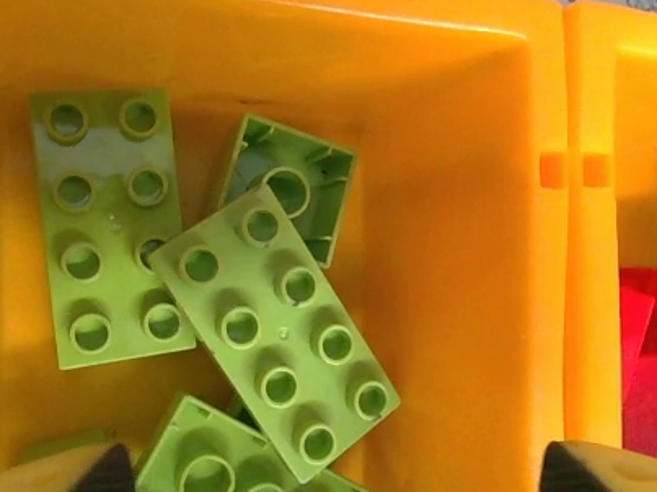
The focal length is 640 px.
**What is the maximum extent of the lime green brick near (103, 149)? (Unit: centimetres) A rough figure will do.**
6 centimeters

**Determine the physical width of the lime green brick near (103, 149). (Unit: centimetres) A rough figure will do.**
3 centimeters

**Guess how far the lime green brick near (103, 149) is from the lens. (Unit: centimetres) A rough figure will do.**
15 centimeters

